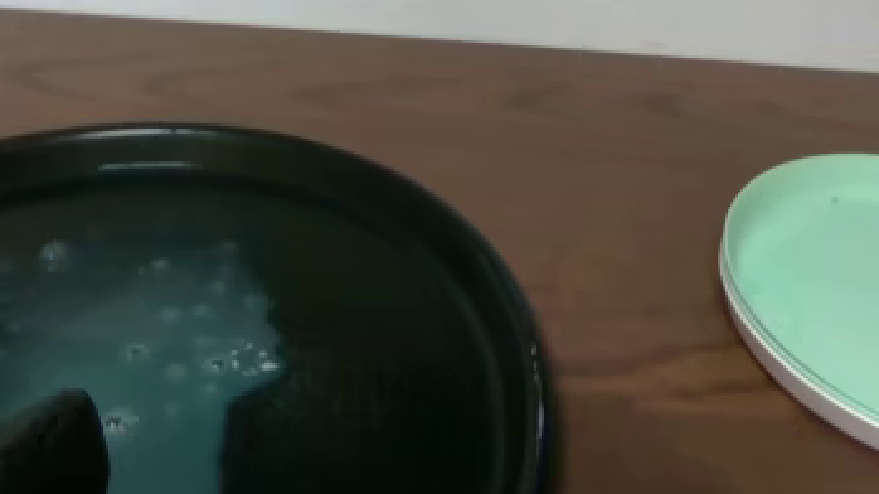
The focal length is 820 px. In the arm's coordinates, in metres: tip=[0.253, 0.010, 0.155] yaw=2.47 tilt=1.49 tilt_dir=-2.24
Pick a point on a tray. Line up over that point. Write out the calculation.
Tray: pixel (479, 338)
Going straight down, the gripper lands: below the image
Offset right in the image ~ -0.002 m
Offset up in the image ~ 0.199 m
Image right, in the arm's axes = (cos(yaw), sin(yaw)) = (cos(2.47), sin(2.47)) = (-0.783, 0.622)
Image up, in the arm's axes = (-sin(yaw), cos(yaw)) = (-0.622, -0.783)
Move = offset right * image right + offset up * image up = -0.002 * (-0.783, 0.622) + 0.199 * (-0.622, -0.783) = (-0.122, -0.157) m
Target = tip + move = (0.253, 0.010) + (-0.122, -0.157) = (0.131, -0.147) m
Length of the move = sqrt((-0.122)**2 + (-0.157)**2) = 0.199 m
Already lined up (within 0.02 m)? 0.199 >= 0.02, so no
